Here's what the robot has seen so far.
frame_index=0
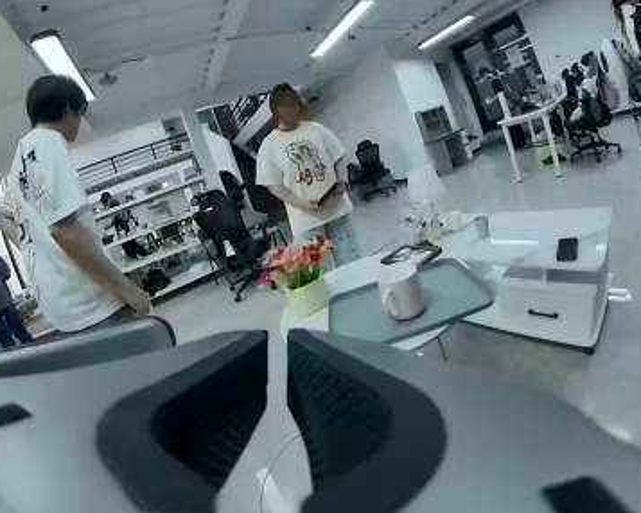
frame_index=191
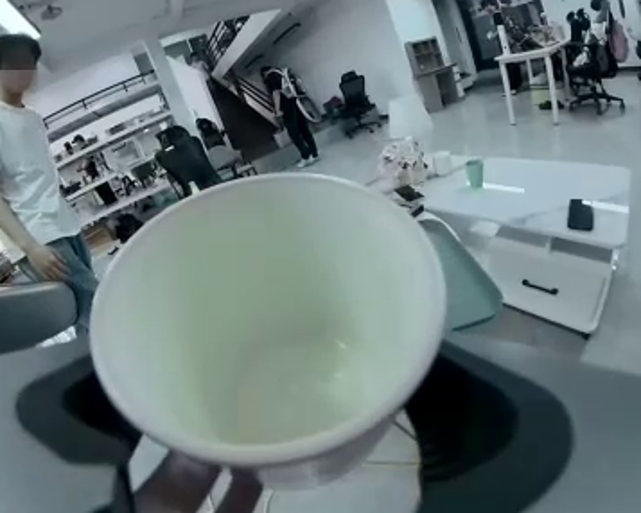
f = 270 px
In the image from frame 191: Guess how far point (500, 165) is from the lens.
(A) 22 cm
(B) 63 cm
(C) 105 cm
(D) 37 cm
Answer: C
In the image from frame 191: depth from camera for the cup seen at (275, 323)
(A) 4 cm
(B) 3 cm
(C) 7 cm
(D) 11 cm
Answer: D
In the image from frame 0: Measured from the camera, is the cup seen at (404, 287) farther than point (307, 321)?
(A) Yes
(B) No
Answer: B
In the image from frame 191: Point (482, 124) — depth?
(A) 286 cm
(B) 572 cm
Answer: A
